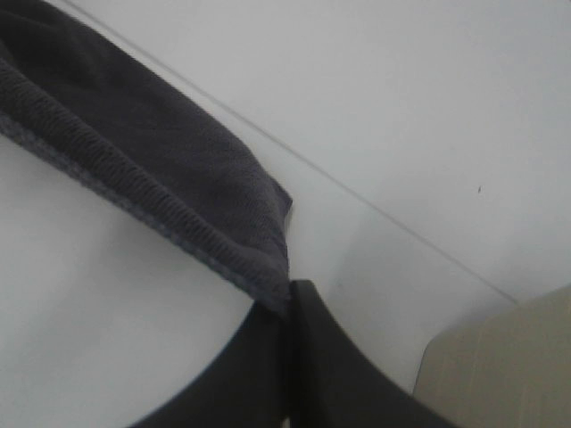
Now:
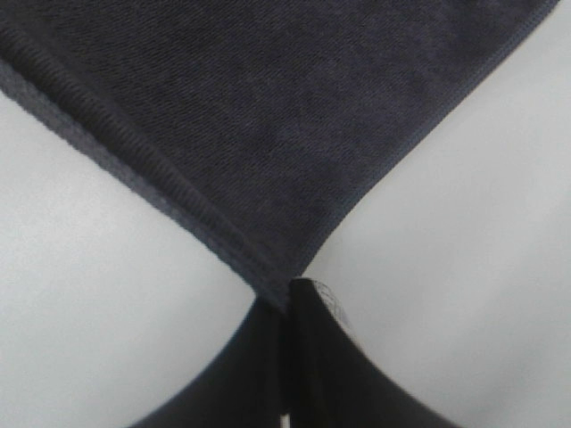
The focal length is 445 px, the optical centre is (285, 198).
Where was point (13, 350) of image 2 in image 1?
out of view
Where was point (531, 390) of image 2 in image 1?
out of view
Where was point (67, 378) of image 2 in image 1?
out of view
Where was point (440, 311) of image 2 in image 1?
out of view
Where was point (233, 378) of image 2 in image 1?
on the gripper
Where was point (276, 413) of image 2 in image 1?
on the gripper
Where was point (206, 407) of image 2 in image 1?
on the gripper
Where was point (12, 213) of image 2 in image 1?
out of view
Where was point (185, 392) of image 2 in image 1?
on the gripper
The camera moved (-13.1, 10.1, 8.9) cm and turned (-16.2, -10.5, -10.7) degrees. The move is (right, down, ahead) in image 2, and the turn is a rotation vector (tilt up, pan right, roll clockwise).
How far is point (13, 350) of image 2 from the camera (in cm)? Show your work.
In image 1: out of view, so can't triangulate
Depth by eye ≈ 15.5 cm
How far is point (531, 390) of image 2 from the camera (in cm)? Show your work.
In image 1: out of view, so can't triangulate
Depth by eye ≈ 19.5 cm
